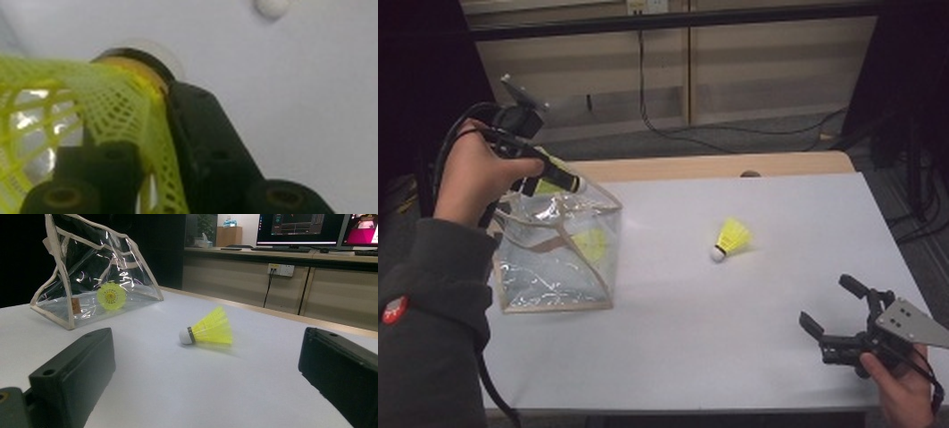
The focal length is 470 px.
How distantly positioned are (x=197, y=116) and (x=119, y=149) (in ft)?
0.062

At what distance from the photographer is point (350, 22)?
0.450 metres

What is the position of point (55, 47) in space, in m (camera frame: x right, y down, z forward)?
(-0.101, -0.046, 0.346)

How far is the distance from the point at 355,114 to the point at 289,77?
0.214 ft

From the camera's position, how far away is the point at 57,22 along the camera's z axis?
1.153 ft

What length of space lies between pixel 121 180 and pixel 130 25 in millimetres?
302

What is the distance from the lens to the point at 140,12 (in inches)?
14.91

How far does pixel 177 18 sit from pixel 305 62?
0.116 meters

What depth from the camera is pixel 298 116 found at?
411mm

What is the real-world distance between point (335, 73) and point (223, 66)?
0.102 metres

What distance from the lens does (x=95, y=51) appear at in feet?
1.174

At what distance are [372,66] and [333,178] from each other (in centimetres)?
10.9

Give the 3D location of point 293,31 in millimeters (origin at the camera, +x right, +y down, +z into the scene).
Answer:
(87, -65, 427)

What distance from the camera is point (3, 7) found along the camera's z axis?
1.111 ft

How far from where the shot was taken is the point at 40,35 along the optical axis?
0.345 metres

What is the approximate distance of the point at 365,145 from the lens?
428mm

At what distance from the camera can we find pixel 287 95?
0.411 metres

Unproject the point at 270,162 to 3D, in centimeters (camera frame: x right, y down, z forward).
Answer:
(6.1, 4.4, 39.3)
